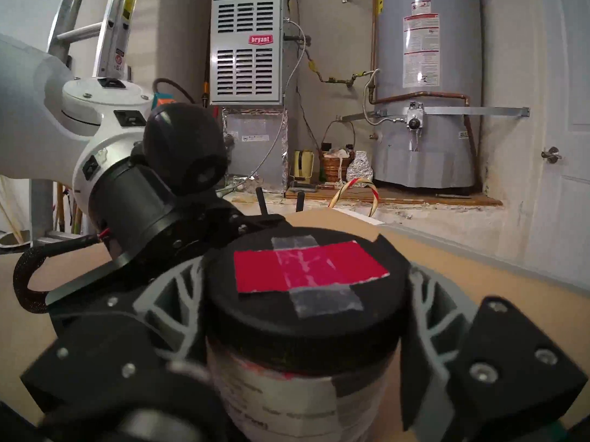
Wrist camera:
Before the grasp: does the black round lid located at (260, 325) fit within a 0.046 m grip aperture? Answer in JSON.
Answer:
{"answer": false}
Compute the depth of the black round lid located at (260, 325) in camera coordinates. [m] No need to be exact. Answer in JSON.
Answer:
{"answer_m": 0.07}
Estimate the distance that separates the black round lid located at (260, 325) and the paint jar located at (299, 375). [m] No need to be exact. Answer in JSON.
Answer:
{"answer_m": 0.02}
